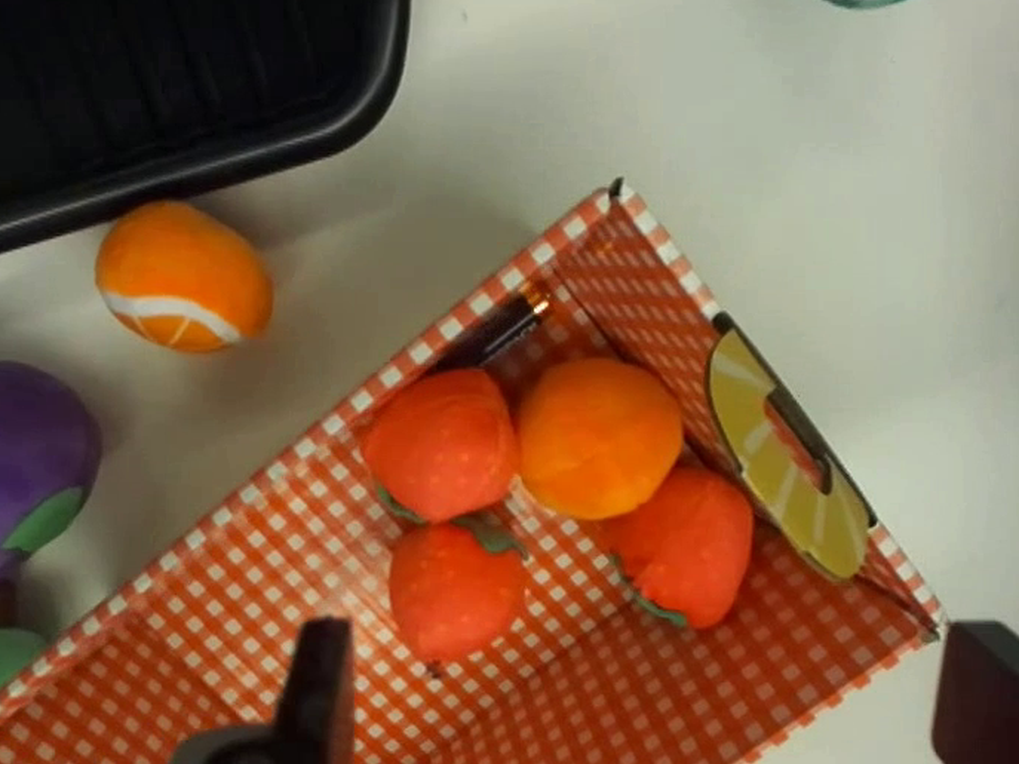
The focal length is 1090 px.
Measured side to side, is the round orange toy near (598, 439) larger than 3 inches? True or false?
false

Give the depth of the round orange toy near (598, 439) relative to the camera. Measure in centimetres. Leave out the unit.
36.3

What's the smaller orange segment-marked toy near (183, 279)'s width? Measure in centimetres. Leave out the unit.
5.6

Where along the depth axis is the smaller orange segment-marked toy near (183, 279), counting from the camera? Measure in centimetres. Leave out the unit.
33.8

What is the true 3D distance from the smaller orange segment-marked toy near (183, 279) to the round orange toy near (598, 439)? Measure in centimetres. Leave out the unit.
14.3

